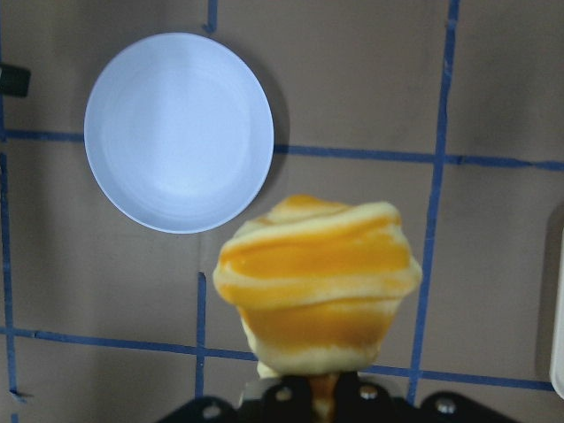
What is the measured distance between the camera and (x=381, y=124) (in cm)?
42.6

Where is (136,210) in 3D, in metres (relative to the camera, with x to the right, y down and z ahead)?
(-0.159, -0.001, 0.451)

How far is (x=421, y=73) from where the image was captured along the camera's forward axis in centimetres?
41.4

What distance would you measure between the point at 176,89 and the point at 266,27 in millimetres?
116

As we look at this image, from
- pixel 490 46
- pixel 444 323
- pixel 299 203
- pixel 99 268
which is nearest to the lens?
pixel 299 203

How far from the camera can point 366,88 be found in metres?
0.422

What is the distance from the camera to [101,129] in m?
0.442

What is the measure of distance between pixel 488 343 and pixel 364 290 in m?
0.410

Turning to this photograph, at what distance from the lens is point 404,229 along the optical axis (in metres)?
0.440

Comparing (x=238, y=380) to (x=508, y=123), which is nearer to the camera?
(x=508, y=123)

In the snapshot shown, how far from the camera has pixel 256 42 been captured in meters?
0.427

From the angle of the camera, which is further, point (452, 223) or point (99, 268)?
point (99, 268)

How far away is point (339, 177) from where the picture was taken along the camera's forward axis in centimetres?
43.9

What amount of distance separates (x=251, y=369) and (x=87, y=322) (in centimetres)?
20.6

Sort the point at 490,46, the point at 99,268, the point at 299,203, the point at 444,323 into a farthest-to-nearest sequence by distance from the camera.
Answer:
the point at 99,268, the point at 444,323, the point at 490,46, the point at 299,203

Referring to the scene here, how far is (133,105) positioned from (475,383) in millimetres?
488

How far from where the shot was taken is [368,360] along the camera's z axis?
12.5 cm

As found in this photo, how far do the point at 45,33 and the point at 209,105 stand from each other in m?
0.199

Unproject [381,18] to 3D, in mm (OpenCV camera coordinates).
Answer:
(100, -195, 410)

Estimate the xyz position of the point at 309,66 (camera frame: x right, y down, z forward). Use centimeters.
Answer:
(2.9, -15.1, 42.5)

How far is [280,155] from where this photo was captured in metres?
0.442

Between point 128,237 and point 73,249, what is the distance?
0.070 m

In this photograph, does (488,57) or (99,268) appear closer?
(488,57)
